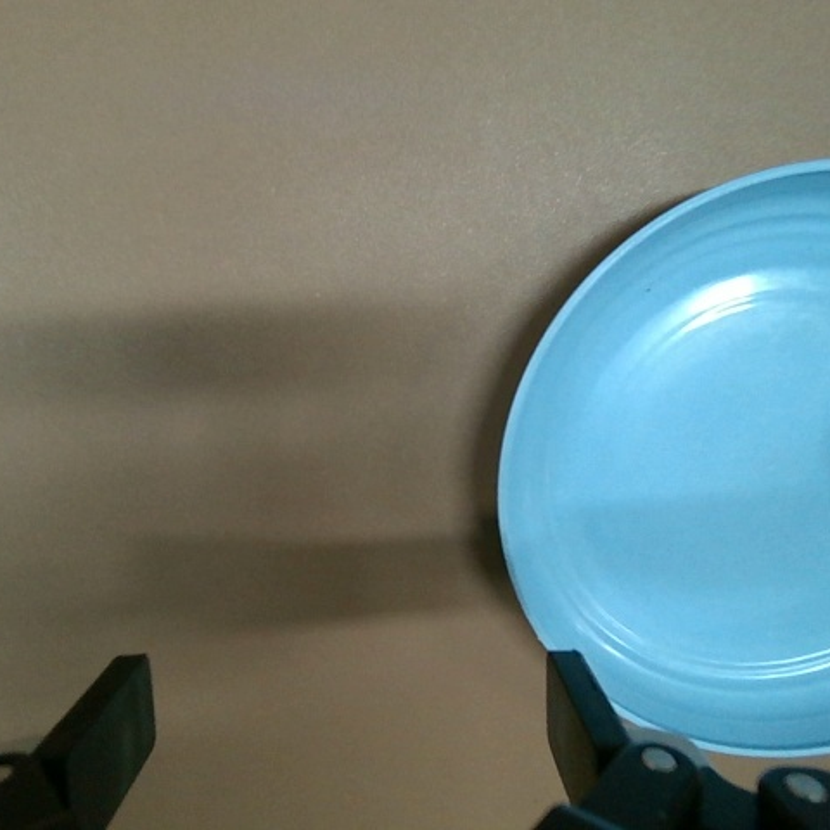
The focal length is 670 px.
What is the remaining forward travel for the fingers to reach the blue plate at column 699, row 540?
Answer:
72 mm.
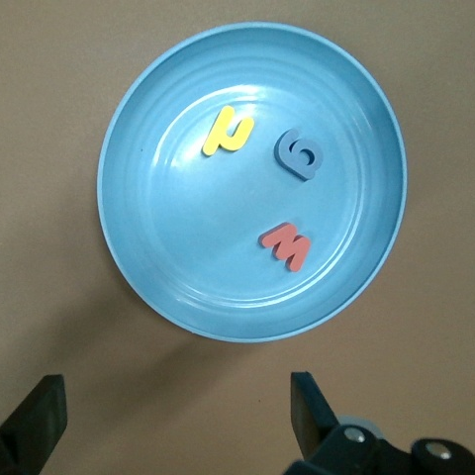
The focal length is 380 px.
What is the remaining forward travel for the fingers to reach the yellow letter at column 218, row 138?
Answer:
90 mm.
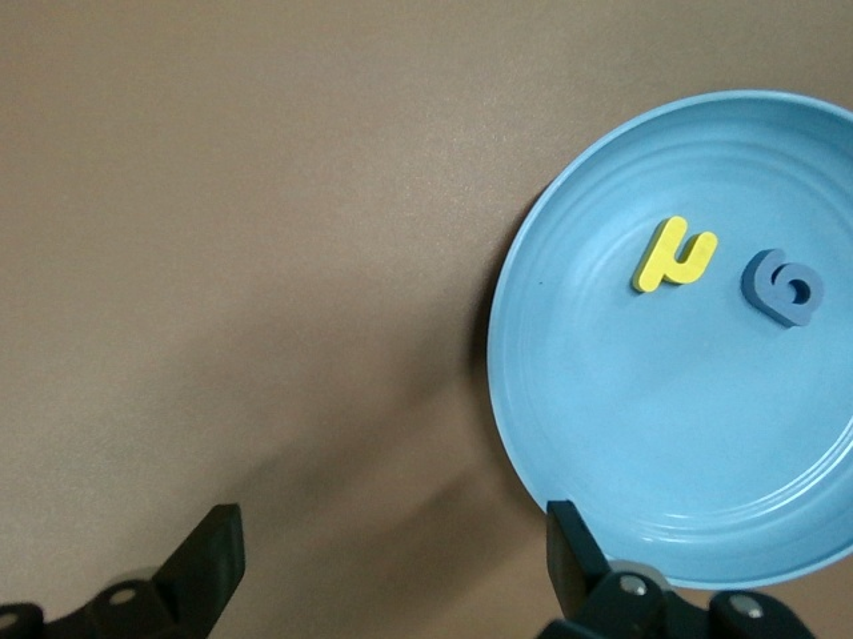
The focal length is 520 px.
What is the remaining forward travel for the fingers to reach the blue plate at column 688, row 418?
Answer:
58 mm.
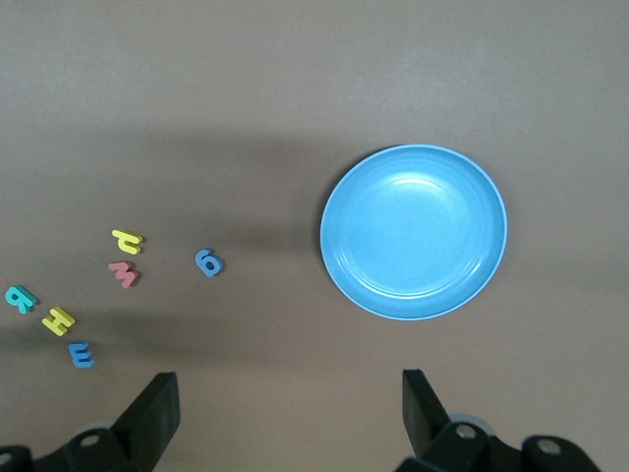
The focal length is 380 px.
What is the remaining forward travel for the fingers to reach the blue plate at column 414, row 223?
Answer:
264 mm.
